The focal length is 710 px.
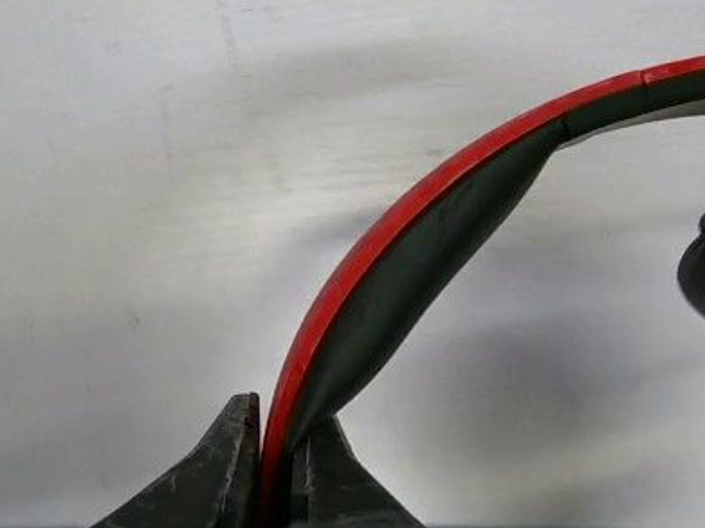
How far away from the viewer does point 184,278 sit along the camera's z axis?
22.4 centimetres

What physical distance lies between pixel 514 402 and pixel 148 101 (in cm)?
15.9

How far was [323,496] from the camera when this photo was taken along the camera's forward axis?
0.089 m

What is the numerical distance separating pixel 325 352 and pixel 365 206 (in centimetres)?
12.7

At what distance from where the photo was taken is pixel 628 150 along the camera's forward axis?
0.267m

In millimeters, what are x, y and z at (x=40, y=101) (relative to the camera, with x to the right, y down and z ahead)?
(-96, -50, 217)

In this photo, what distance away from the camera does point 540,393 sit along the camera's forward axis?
25.2 cm

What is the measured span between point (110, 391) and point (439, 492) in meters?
0.115

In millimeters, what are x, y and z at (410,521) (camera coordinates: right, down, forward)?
(7, 31, 82)

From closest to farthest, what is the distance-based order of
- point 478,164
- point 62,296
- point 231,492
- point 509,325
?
point 231,492
point 478,164
point 62,296
point 509,325

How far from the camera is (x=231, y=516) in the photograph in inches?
3.25

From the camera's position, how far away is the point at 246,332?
227 millimetres

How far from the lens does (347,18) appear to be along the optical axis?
0.243 m

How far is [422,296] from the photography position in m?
0.124

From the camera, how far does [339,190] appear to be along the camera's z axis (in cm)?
23.9

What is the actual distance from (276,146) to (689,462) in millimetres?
191

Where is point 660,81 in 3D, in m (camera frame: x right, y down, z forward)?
(0.052, -0.031, 0.126)

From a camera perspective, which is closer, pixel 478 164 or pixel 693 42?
pixel 478 164

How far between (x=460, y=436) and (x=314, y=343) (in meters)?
0.141

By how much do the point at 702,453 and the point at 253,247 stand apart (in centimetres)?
18.4

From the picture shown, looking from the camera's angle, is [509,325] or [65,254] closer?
[65,254]

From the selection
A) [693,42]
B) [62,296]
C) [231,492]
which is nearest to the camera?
[231,492]

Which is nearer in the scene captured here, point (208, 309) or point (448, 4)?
point (208, 309)
